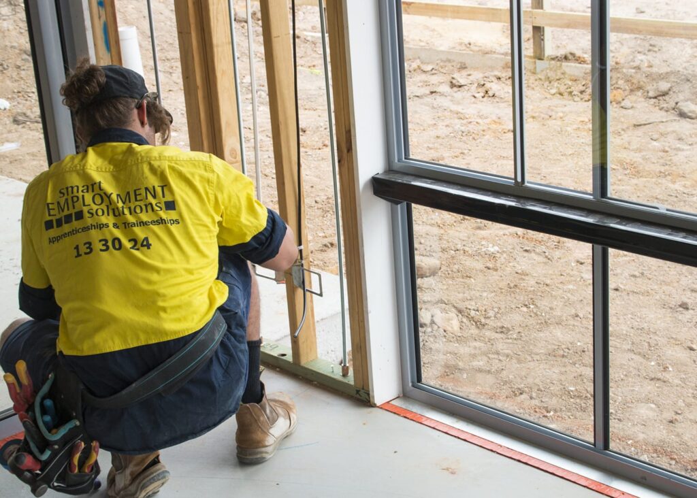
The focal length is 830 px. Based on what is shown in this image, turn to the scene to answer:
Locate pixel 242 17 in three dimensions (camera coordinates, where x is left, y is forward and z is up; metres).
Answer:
(0.56, 4.41, 1.23)

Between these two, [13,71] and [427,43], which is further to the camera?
[13,71]

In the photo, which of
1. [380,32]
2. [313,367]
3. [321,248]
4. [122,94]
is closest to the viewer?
[122,94]

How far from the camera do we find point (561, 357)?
2.53 metres

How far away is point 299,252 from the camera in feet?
9.88

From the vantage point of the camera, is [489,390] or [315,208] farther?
[315,208]

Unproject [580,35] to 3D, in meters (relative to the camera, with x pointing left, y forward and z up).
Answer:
(-0.60, 2.15, 0.55)

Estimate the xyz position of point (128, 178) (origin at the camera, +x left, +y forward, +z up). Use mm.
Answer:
(554, 2096, 177)

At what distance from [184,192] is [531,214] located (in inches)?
37.7

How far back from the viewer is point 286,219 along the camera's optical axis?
9.73 feet

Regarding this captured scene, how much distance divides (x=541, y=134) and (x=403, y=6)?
614 millimetres

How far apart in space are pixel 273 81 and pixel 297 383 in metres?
1.13

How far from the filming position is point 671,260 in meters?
2.05

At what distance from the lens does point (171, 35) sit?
4.70 meters

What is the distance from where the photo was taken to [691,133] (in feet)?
6.59

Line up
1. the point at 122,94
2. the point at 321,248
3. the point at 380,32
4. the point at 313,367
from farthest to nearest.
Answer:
the point at 321,248 → the point at 313,367 → the point at 380,32 → the point at 122,94

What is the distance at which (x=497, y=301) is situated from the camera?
266 centimetres

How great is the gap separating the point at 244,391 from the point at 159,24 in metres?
3.22

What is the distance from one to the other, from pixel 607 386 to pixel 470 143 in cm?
82

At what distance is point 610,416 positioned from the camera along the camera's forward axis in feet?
8.07

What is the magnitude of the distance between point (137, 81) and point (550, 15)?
3.67 feet

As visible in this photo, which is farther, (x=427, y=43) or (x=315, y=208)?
(x=315, y=208)

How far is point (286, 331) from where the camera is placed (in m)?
3.55
